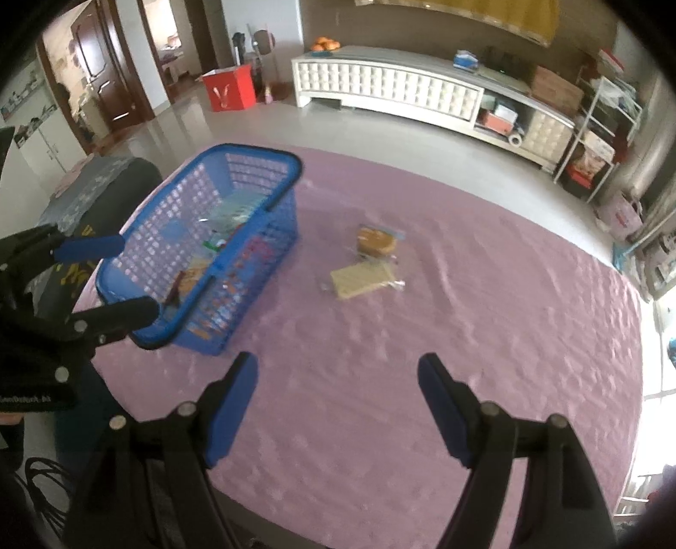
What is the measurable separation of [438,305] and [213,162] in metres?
0.360

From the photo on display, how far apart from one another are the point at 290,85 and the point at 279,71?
0.162 meters

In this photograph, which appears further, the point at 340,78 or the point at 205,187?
the point at 340,78

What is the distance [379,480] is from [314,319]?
191 mm

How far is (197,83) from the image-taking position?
2465 mm

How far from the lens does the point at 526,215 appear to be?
98.2 centimetres

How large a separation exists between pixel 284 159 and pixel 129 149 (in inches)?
97.62

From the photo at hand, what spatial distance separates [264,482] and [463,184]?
49.99 inches

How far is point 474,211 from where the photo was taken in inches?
14.85

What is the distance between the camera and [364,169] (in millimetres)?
434

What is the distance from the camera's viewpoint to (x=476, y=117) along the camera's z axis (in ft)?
3.822

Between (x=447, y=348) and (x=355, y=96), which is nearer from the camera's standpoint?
(x=447, y=348)

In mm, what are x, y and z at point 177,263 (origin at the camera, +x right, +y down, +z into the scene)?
(-233, -19, 333)

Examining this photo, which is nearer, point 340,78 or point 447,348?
point 447,348

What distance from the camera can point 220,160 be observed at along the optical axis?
1.074 feet

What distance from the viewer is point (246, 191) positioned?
1.089ft

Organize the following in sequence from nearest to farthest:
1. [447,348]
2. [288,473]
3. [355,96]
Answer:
[288,473] < [447,348] < [355,96]

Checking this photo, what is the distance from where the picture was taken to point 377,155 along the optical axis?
119.1cm

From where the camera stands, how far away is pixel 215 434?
0.062 meters

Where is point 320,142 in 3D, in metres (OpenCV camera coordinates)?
(-0.091, -0.702, 1.273)

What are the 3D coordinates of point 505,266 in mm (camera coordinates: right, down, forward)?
(239, -14, 322)

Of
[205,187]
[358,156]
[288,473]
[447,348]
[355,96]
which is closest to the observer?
[288,473]

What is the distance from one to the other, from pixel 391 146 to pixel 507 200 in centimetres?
63.7
